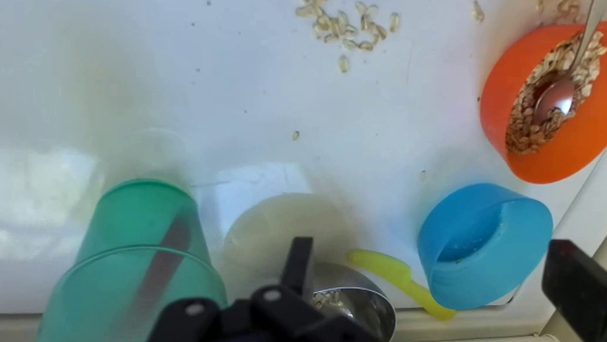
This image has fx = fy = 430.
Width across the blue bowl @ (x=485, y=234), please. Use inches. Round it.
4

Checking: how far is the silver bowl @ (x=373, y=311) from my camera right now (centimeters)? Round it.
35

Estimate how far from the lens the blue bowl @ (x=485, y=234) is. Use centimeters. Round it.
41

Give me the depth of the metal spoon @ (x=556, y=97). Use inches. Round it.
13

